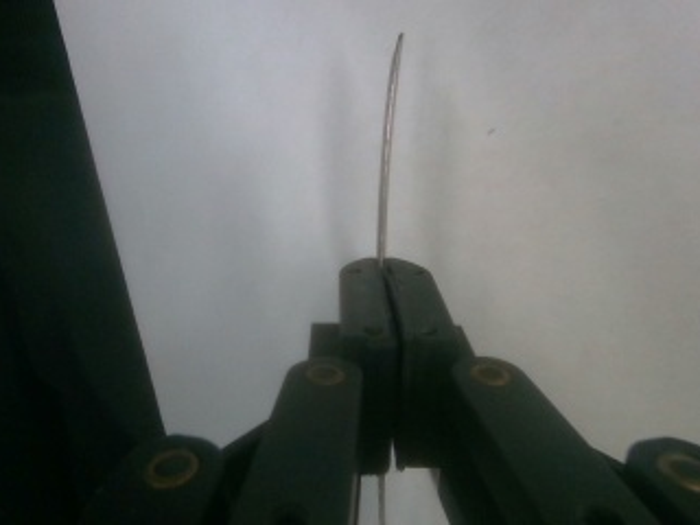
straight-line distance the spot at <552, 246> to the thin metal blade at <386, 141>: 5.4 centimeters
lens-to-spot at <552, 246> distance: 13.2 centimeters
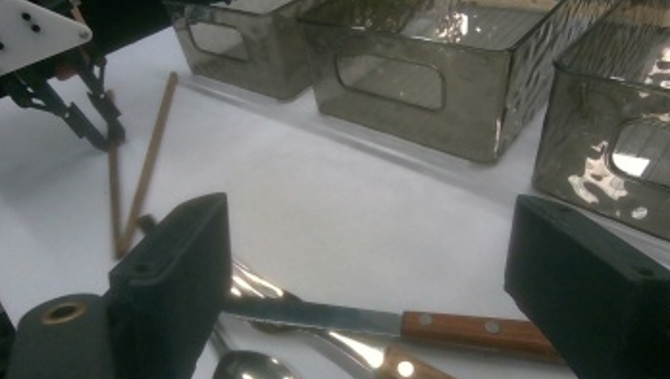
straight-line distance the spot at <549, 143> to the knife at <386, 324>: 12.5 centimeters
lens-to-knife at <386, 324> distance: 18.3 centimeters
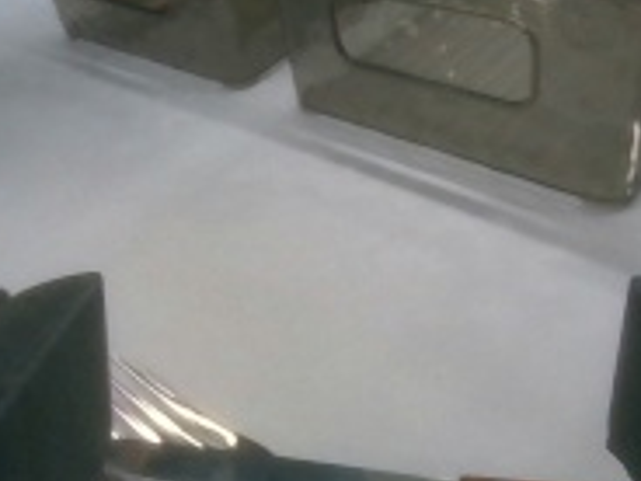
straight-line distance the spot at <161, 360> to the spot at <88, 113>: 17.2 centimeters
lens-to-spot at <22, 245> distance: 29.2 centimeters
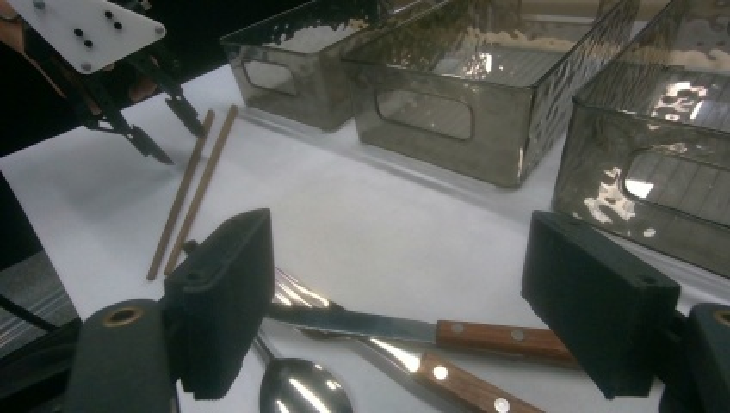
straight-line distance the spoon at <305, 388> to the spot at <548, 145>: 23.6 centimeters
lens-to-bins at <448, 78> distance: 23.7 centimeters
